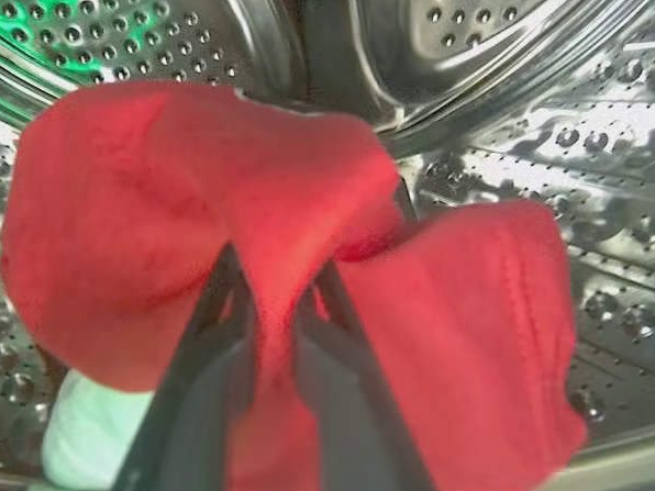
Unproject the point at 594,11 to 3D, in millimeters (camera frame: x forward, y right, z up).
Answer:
(353, 173, 152)

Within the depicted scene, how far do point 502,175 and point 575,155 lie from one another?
44mm

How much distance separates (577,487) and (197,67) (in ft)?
1.081

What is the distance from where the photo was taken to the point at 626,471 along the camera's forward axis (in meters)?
0.154

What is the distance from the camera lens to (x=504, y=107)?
0.382 metres

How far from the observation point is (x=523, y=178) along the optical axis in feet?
1.130

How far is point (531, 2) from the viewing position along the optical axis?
362 millimetres

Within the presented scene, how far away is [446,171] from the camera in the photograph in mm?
384

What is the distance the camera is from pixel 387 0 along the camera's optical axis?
1.159 ft

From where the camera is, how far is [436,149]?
39.9cm

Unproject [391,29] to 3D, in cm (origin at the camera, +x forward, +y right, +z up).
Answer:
(36.8, 4.4, 14.9)

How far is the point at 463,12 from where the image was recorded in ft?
1.199

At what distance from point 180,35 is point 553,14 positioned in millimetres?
251

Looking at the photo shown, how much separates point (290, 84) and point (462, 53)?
0.407 feet
